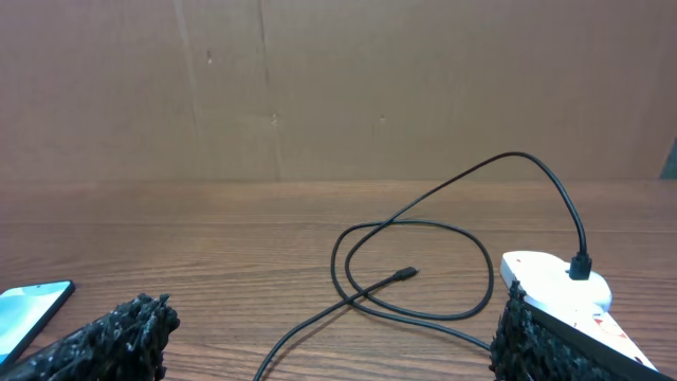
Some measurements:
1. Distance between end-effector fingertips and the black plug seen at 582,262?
Around 27.6 cm
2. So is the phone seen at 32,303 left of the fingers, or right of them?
Left
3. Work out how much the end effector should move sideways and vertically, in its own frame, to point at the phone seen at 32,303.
32.9 cm left, then 19.3 cm down
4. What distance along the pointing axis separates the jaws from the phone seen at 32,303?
Around 20.9 cm
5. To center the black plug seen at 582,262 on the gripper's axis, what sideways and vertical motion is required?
20.2 cm right, then 10.0 cm down
